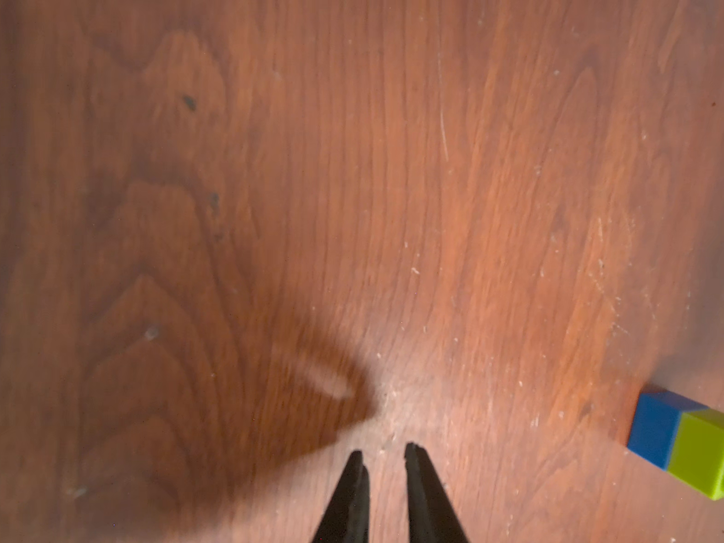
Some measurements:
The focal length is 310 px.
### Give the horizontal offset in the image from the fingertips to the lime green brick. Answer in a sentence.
The sideways correction needed to align the end effector with the lime green brick is 15.4 cm to the right.

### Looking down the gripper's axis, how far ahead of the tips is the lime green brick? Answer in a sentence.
Looking down the gripper's axis, the fingertips are behind the lime green brick by 3.4 cm.

